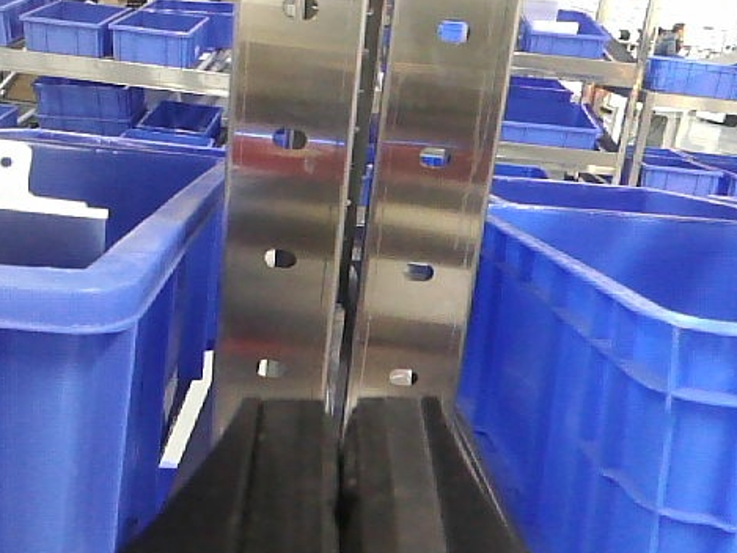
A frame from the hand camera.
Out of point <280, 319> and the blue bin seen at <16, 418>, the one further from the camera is point <280, 319>.
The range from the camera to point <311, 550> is 8 cm.
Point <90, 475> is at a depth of 26 cm.
